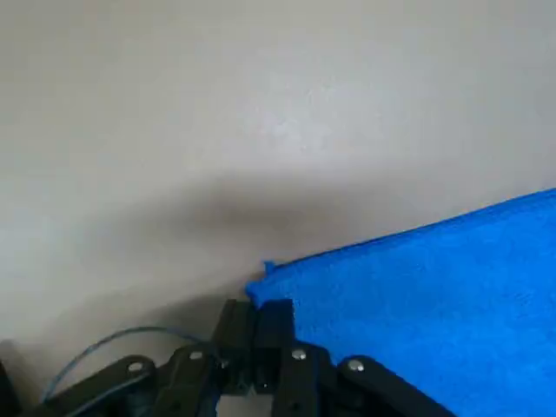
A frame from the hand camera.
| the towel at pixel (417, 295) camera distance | 7.3 in |
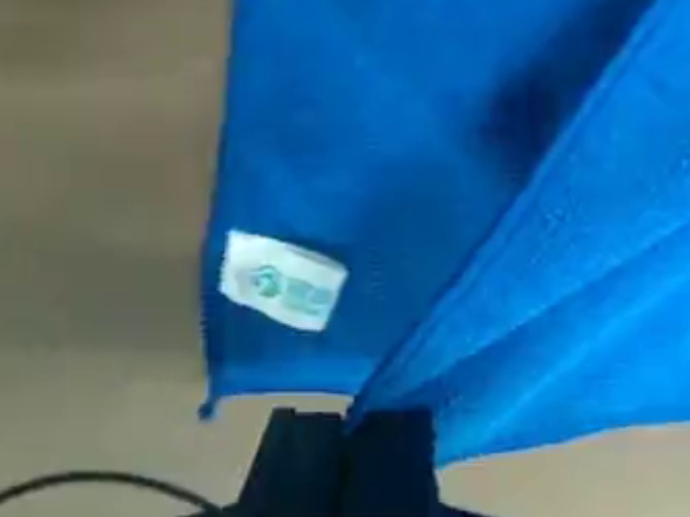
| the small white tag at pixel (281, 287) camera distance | 9.0 in |
